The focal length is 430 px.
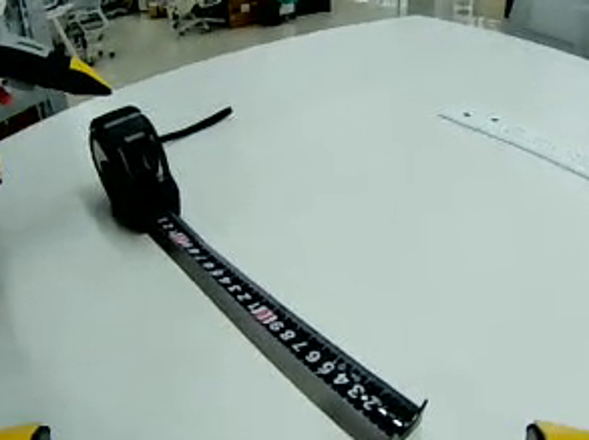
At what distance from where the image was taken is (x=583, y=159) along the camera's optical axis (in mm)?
378

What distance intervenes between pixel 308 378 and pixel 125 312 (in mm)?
128

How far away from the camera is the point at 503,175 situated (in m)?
0.354

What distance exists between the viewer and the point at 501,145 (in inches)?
15.81

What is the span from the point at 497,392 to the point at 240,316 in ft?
0.485

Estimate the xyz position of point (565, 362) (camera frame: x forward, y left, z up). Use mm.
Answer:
(197, -155, -80)

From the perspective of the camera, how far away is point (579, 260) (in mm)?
261

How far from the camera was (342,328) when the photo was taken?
23.4 cm

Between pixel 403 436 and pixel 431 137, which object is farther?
pixel 431 137

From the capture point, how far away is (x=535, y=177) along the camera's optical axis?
1.149ft

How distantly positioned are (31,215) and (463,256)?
0.375 metres

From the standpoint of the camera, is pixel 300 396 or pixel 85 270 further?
pixel 85 270

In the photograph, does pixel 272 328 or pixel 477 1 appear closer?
pixel 272 328

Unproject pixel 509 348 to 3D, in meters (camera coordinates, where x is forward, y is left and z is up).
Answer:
(0.211, -0.122, -0.072)

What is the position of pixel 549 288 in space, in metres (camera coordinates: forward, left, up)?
(0.243, -0.169, -0.044)

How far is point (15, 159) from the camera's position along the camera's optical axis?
1.508 ft

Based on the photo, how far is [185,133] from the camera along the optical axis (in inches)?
17.67

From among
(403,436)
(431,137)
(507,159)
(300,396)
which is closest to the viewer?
(403,436)

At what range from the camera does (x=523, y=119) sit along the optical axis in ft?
1.504

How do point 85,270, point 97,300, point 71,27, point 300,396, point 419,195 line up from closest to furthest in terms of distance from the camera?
point 300,396, point 97,300, point 85,270, point 419,195, point 71,27

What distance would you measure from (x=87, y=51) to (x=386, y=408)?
4.824 metres

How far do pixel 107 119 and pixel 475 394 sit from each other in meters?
0.307

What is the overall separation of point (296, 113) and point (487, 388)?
372 millimetres
